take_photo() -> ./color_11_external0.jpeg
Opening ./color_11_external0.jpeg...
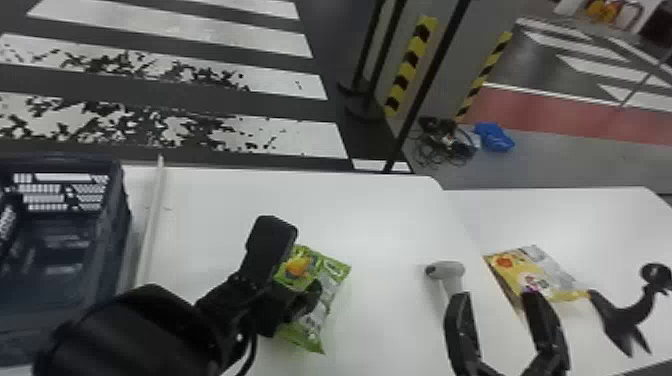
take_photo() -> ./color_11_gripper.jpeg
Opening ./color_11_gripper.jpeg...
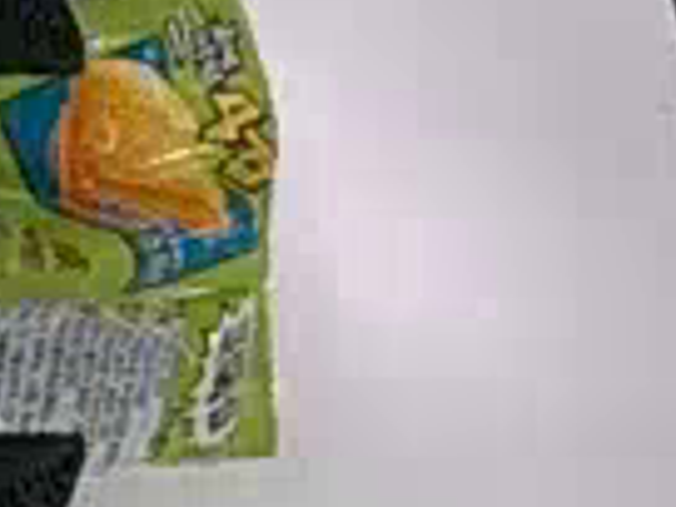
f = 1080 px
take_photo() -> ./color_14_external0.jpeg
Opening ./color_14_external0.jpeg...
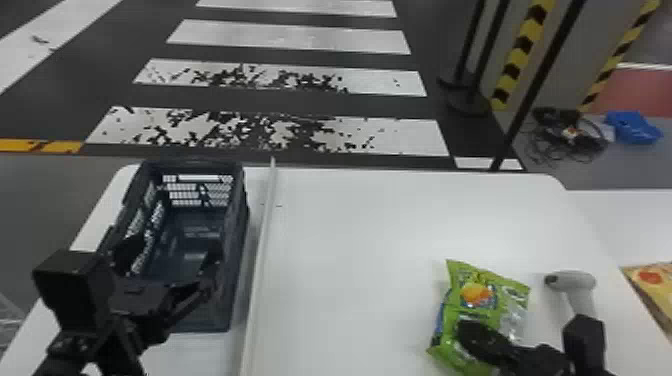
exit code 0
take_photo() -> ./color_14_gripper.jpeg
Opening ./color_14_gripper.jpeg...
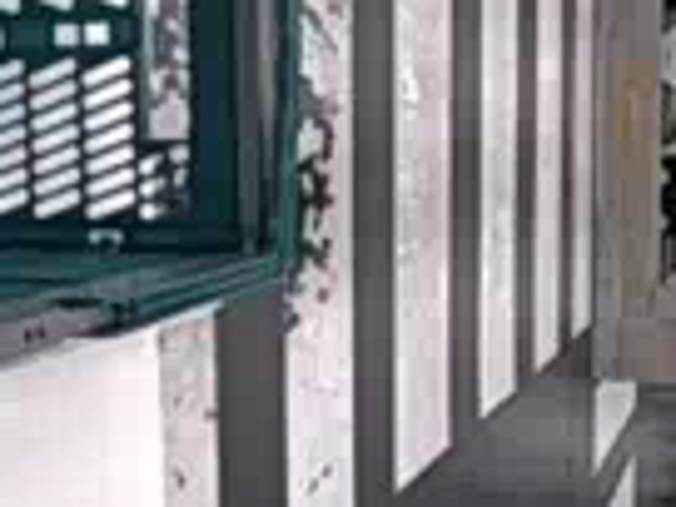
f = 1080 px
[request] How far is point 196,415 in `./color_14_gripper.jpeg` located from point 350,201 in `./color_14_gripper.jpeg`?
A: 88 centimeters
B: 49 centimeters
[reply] A
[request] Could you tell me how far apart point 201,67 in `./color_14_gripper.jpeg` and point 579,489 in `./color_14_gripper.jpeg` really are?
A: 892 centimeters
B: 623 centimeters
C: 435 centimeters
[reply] B
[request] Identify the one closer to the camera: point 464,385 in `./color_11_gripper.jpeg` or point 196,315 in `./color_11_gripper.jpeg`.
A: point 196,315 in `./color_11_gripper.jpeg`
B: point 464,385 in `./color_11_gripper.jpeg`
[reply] A
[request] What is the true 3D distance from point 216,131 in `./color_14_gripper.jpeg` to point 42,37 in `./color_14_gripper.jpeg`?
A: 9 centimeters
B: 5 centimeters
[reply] A
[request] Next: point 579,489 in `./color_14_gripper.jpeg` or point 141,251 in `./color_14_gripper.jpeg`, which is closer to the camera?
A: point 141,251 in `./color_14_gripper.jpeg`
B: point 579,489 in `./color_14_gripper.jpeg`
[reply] A
